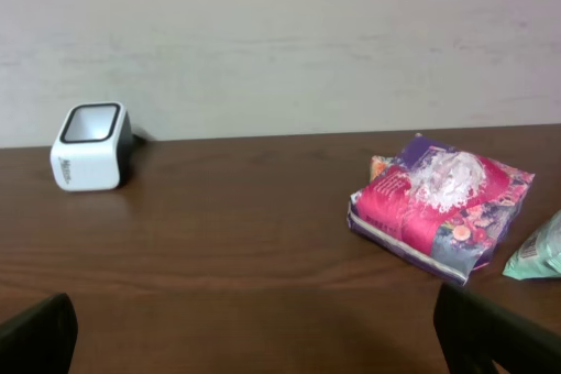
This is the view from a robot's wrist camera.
> Tell the distance of the fingers tips to the mint-green packet located at x=560, y=252. Measure in centimeters.
About 32.3 cm.
> Determine how far the end effector tips are from the pink-and-purple packet located at x=435, y=209. Measure in centimeters.
About 27.2 cm.
